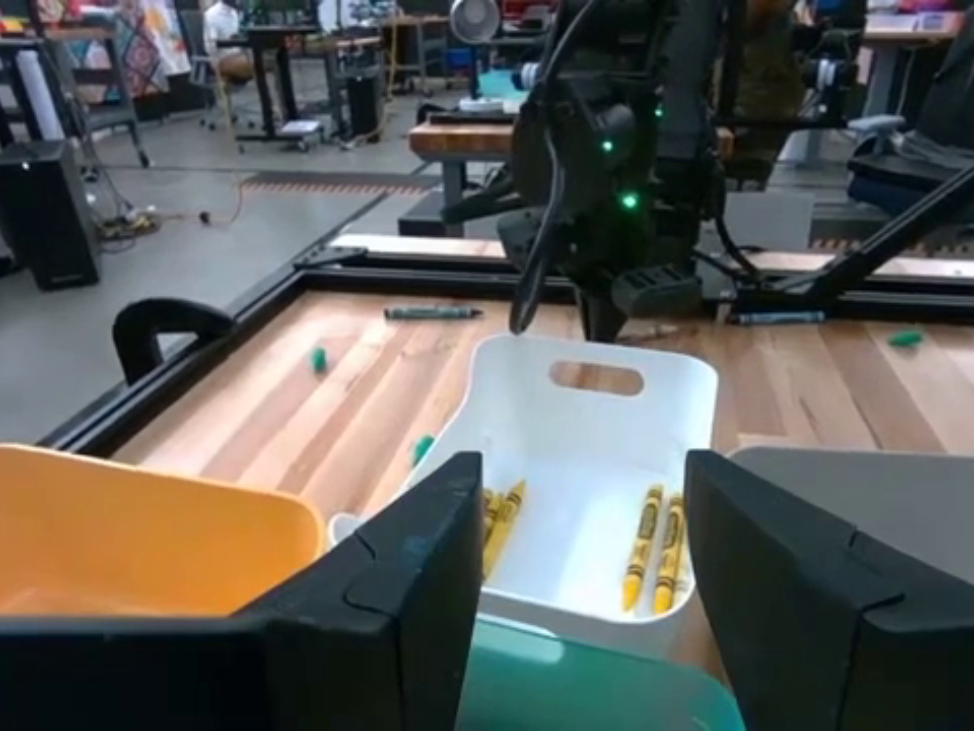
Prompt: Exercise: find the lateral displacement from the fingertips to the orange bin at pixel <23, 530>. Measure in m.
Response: left: 0.254 m

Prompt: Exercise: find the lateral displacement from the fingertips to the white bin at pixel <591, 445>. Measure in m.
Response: right: 0.028 m

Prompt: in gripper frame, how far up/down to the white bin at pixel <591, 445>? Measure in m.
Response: down: 0.132 m

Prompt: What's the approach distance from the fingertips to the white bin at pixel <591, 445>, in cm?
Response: about 28.0 cm

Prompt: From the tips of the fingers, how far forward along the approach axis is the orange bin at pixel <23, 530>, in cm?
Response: about 16.9 cm

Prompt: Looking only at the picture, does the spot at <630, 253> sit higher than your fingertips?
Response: yes

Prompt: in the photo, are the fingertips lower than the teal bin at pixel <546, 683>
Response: no

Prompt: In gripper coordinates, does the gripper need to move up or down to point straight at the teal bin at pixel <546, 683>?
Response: down

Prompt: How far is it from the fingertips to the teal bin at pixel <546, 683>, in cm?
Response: about 16.0 cm

